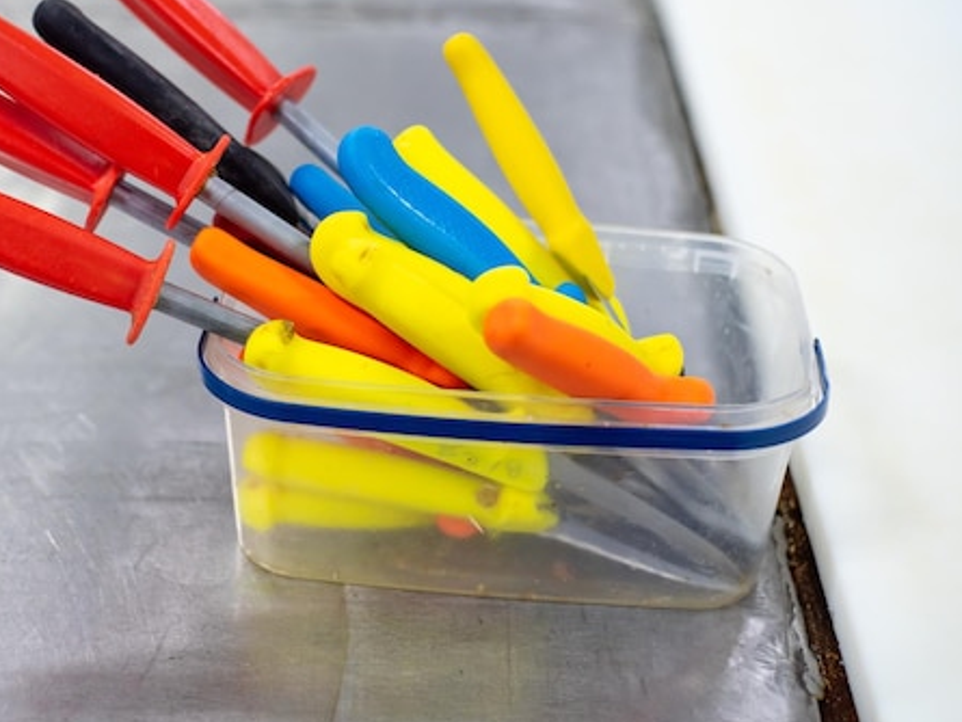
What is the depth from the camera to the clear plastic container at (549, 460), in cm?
44.3
